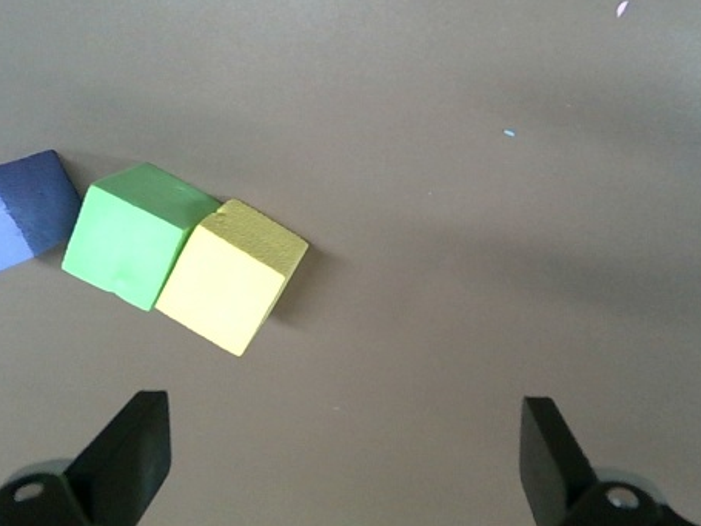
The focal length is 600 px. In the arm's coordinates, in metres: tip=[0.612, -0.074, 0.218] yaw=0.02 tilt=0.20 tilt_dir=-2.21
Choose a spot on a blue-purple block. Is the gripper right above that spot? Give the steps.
Blue-purple block: pixel (0, 216)
Where the gripper would land: (411, 211)
Gap right in the image: about -0.240 m
Gap up in the image: about 0.010 m
Image right, in the arm's axes = (cos(yaw), sin(yaw)) = (cos(0.02), sin(0.02)) = (1.000, 0.020)
Image up, in the arm's axes = (-sin(yaw), cos(yaw)) = (-0.020, 1.000)
Move = gap right * image right + gap up * image up = -0.240 * (1.000, 0.020) + 0.010 * (-0.020, 1.000) = (-0.240, 0.005) m
Target = tip + move = (0.612, -0.074) + (-0.240, 0.005) = (0.372, -0.069) m
Distance to move = sqrt((-0.240)^2 + 0.005^2) = 0.240 m
Lined up (within 0.02 m)? 0.240 >= 0.02, so no
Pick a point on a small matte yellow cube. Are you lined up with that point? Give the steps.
Small matte yellow cube: pixel (241, 256)
Where the gripper would land: (411, 211)
Gap right in the image: about -0.092 m
Gap up in the image: about -0.012 m
Image right, in the arm's axes = (cos(yaw), sin(yaw)) = (cos(0.02), sin(0.02)) = (1.000, 0.020)
Image up, in the arm's axes = (-sin(yaw), cos(yaw)) = (-0.020, 1.000)
Move = gap right * image right + gap up * image up = -0.092 * (1.000, 0.020) + (-0.012) * (-0.020, 1.000) = (-0.092, -0.014) m
Target = tip + move = (0.612, -0.074) + (-0.092, -0.014) = (0.520, -0.088) m
Distance to move = sqrt((-0.092)^2 + (-0.014)^2) = 0.093 m
Lined up (within 0.02 m)? 0.093 >= 0.02, so no
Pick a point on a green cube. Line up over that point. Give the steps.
Green cube: pixel (140, 213)
Where the gripper would land: (411, 211)
Gap right in the image: about -0.150 m
Gap up in the image: about 0.013 m
Image right, in the arm's axes = (cos(yaw), sin(yaw)) = (cos(0.02), sin(0.02)) = (1.000, 0.020)
Image up, in the arm's axes = (-sin(yaw), cos(yaw)) = (-0.020, 1.000)
Move = gap right * image right + gap up * image up = -0.150 * (1.000, 0.020) + 0.013 * (-0.020, 1.000) = (-0.150, 0.010) m
Target = tip + move = (0.612, -0.074) + (-0.150, 0.010) = (0.462, -0.064) m
Distance to move = sqrt((-0.150)^2 + 0.010^2) = 0.150 m
Lined up already (within 0.02 m)? 0.150 >= 0.02, so no
